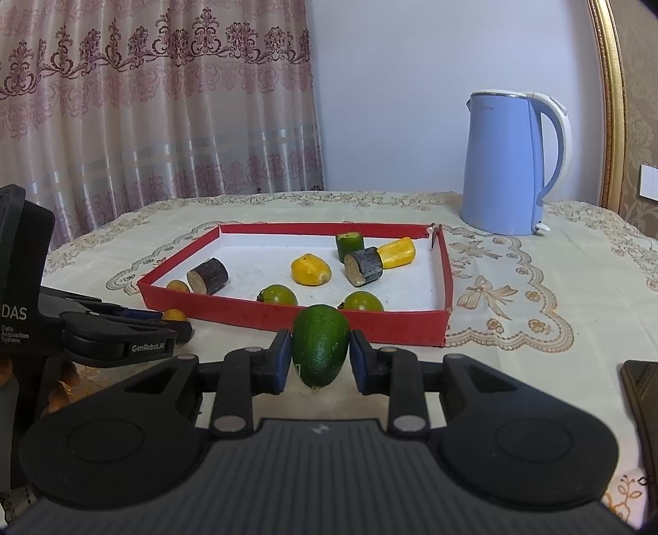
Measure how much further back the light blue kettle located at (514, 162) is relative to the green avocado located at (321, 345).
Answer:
258 mm
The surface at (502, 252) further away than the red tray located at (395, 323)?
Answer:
Yep
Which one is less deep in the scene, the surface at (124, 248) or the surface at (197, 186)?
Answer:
The surface at (124, 248)
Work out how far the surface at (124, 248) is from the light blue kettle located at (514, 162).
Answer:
702 mm
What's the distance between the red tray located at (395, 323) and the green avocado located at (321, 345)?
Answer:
113 mm
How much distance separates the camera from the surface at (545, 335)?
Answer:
212 mm
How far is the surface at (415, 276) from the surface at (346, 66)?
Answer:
1240 mm
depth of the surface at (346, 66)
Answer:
1188 mm
